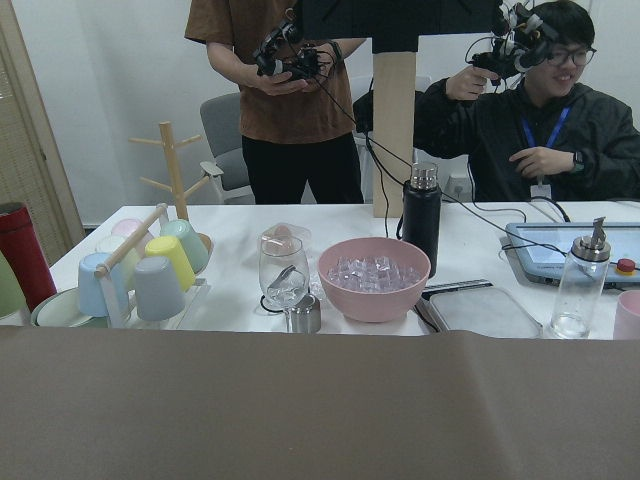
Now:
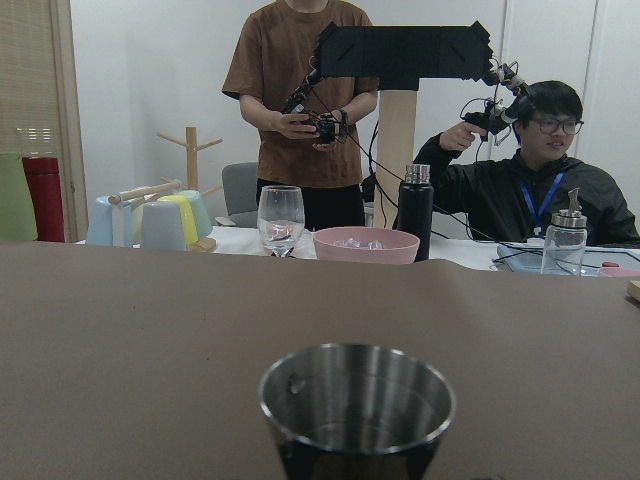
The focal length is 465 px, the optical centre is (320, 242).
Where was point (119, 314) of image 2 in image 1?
out of view
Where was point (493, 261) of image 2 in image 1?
[502, 246]
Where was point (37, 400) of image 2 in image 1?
out of view
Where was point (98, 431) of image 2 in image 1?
out of view
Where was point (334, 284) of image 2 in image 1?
[353, 393]
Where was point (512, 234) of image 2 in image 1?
[517, 181]
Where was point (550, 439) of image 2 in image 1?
out of view
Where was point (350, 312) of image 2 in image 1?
[377, 460]
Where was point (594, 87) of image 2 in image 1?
out of view
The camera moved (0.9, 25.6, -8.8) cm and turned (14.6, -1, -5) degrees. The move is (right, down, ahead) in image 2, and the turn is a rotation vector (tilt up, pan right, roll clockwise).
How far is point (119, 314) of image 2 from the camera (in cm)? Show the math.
Match in image 1: out of view, so can't triangulate
Depth by eye ≈ 45.4 cm
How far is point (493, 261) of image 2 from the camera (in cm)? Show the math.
Match in image 1: (502, 246)
Lens distortion: small
Without the rotation = (502, 246) rotated by (-14.6, 1, 5) degrees = (513, 385)
Disparity in y = 385 - 261 = 124 px
Pixels from centre = 385 - 242 = 143 px
Depth = (focal length · move down - pixels from centre · move ahead) / disparity = (465 · 25.6 - 143 · (-8.8)) / 124 = (11904 - (-1258.4)) / 124 = 13162.4 / 124 = 106.1 cm
